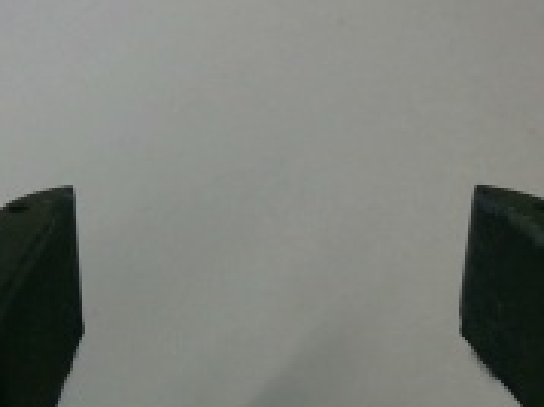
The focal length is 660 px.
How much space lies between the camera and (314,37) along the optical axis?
0.24 metres

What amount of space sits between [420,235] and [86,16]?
15.2cm

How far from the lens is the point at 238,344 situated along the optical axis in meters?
0.16

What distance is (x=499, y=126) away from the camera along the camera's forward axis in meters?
0.21

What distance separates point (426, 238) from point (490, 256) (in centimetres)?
8.3

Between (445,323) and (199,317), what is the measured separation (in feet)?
0.20

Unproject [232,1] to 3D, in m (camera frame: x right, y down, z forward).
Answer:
(-0.015, -0.078, 0.252)

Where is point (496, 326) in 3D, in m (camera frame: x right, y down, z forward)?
(0.032, 0.018, 0.099)

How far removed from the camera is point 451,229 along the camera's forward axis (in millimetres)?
184

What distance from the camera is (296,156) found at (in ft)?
0.66

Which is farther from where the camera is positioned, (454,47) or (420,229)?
(454,47)

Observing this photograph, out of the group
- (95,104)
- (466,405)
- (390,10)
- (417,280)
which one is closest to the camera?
(466,405)

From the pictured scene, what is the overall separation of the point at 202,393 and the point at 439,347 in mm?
57

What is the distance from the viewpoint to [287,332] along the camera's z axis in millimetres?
164

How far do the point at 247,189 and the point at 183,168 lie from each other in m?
0.02

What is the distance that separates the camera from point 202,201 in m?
0.19

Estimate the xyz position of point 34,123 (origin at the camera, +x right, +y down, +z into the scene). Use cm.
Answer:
(-7.8, -2.7, 21.1)

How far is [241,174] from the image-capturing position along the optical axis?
7.72 inches

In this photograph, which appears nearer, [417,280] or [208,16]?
[417,280]

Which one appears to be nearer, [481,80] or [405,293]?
[405,293]

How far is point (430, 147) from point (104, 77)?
0.11 meters

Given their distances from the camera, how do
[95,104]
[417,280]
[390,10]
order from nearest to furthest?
[417,280], [95,104], [390,10]

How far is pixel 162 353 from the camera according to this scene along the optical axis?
16.0cm
